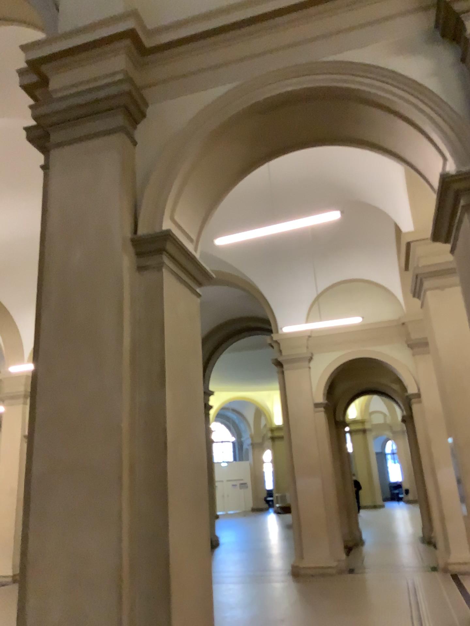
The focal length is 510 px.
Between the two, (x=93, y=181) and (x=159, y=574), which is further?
(x=93, y=181)

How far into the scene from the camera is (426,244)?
3.46 metres

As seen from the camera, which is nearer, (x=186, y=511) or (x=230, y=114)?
(x=186, y=511)

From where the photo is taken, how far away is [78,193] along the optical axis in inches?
130

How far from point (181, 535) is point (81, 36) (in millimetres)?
3296

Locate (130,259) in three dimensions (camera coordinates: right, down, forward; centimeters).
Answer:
(-65, -30, 320)

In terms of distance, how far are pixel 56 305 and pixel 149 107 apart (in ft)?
5.09

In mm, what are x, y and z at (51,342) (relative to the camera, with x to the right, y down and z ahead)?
(-1081, 213, 3035)

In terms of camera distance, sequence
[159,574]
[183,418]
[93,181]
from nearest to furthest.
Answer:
[159,574], [183,418], [93,181]

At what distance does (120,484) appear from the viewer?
105 inches

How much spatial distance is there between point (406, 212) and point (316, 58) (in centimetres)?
117

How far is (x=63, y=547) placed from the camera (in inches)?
104

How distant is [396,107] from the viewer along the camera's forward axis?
3045 millimetres

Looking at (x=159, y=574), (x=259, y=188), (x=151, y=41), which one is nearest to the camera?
(x=159, y=574)

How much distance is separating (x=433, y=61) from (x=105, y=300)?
2415 millimetres

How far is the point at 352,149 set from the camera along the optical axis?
3.70 metres

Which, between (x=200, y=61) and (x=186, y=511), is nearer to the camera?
(x=186, y=511)

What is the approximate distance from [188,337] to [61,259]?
3.06 ft

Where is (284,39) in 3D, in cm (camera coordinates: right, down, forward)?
(33, -178, 341)

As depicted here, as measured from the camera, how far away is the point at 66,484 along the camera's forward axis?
273cm

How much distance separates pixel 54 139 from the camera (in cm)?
350

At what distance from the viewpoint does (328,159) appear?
3.86 meters

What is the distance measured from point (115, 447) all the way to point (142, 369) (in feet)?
1.57
